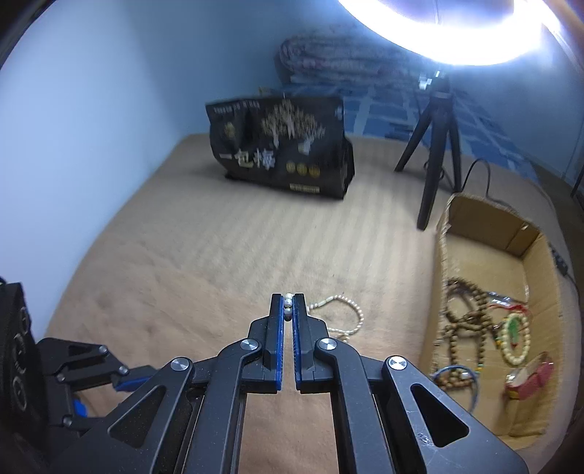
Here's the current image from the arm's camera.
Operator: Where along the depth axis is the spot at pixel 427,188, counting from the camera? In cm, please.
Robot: 24.2cm
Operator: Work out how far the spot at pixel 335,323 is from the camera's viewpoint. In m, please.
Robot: 0.207m
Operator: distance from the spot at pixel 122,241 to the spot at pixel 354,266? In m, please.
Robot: 0.405m
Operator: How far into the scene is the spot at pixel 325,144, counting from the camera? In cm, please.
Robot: 26.3cm
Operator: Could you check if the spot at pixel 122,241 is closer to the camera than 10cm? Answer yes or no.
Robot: No
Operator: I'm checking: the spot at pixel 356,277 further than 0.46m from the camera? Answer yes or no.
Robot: No
